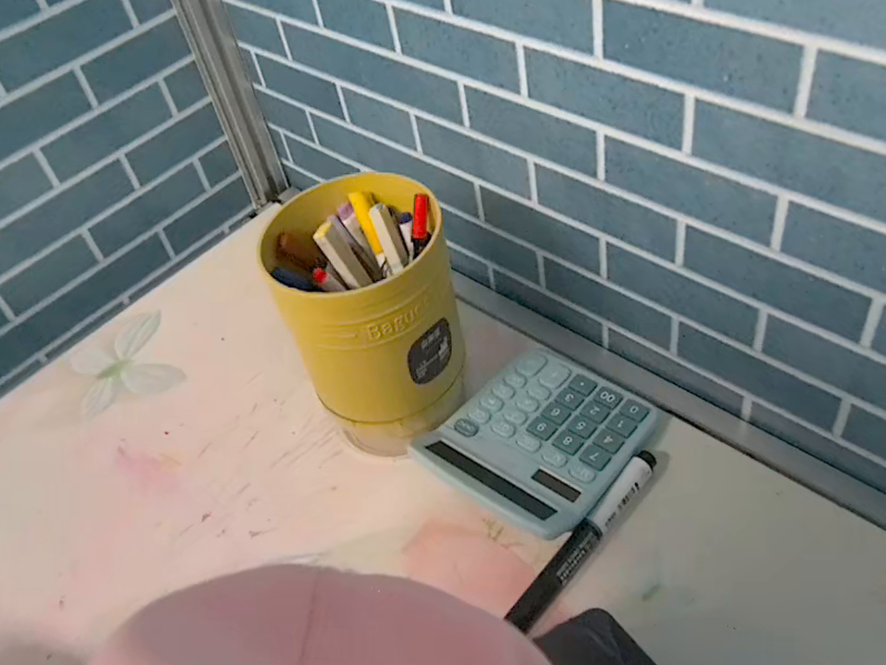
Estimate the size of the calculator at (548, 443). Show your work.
Real span ≈ 11.7 cm
Opposite edges: (481, 390), (606, 490)
Span in pixels = sqrt((606 - 481)^2 + (490 - 390)^2) = 160 px
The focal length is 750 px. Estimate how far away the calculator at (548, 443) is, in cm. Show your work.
Distance = focal length * real span / span in pixels = 750 * 11.7 / 160 = 54.8 cm
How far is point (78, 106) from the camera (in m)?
0.664
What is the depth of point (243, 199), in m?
0.827
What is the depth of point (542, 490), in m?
0.484
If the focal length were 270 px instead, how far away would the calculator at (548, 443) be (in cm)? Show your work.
Distance = focal length * real span / span in pixels = 270 * 11.7 / 160 = 19.7 cm
